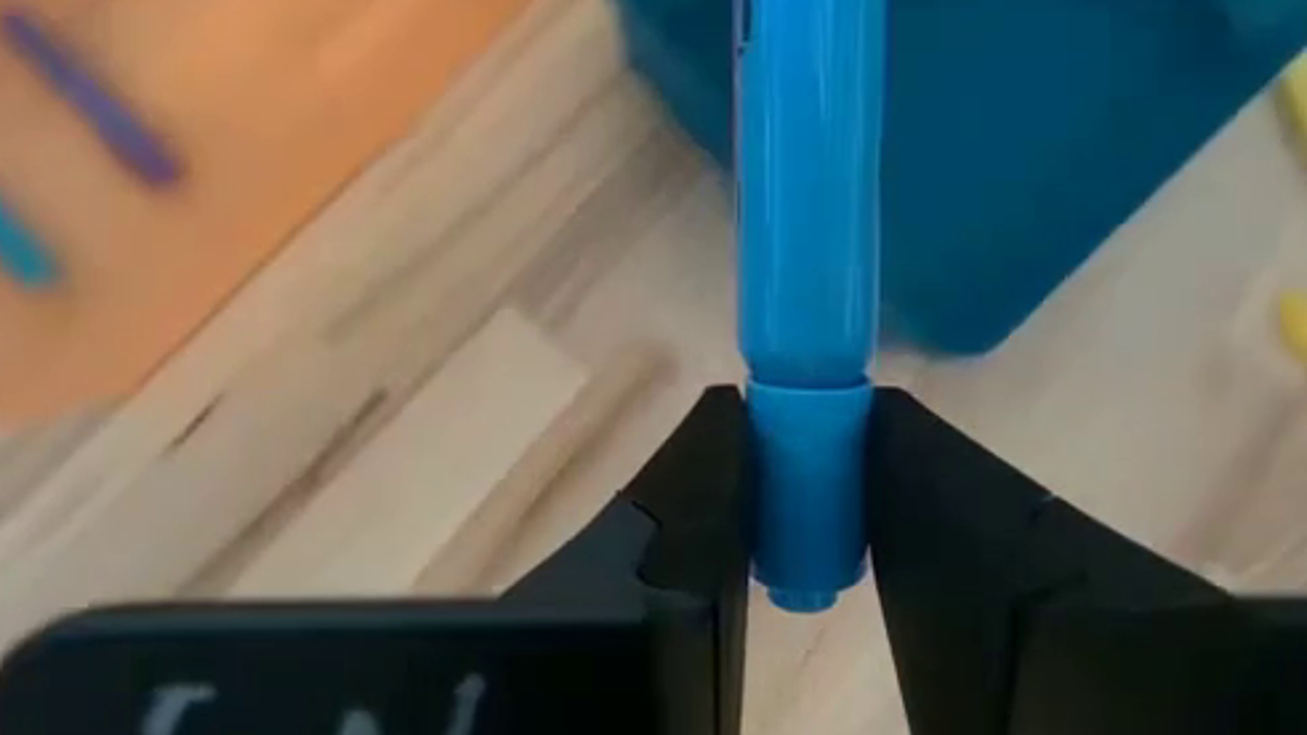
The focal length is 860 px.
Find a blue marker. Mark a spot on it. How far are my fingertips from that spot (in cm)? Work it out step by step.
Where the fingertips would meet: at (814, 435), depth ≈ 11.0 cm
Blue marker: at (807, 118), depth ≈ 9.5 cm
Ahead = object depth - fingertip depth = 9.5 - 11.0 = -1.5 cm
Right of the fingertips ≈ -0.2 cm
Down from the fingertips ≈ -3.7 cm
Total distance = sqrt(ahead^2 + right^2 + down^2) = sqrt((-1.5)^2 + (-0.2)^2 + (-3.7)^2) = 4.0 cm
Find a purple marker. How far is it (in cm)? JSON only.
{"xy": [91, 97], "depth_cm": 30.4}
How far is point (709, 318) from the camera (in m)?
0.326
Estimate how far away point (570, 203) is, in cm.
32.6
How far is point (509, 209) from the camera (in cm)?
32.2
